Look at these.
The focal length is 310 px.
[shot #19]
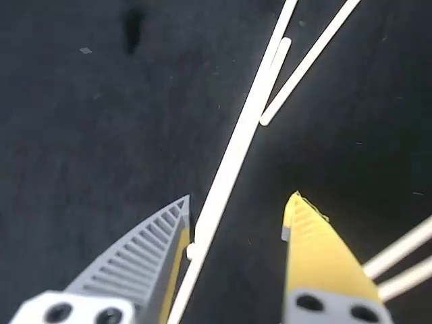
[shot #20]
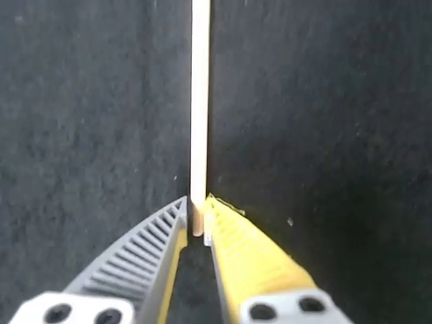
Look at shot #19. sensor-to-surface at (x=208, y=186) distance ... 179 millimetres
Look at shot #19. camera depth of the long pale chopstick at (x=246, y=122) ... 177 millimetres
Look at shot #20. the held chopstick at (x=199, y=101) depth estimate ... 136 millimetres
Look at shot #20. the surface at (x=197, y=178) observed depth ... 143 millimetres
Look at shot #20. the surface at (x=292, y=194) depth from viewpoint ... 145 millimetres
